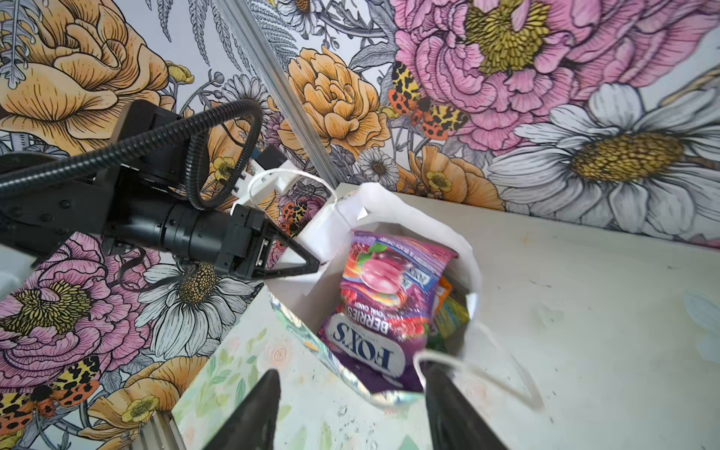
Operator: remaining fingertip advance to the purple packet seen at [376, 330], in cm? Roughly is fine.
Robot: 14 cm
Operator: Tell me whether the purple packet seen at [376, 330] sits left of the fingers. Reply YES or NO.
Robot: NO
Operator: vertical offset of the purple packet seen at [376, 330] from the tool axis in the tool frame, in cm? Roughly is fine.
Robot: down by 12 cm
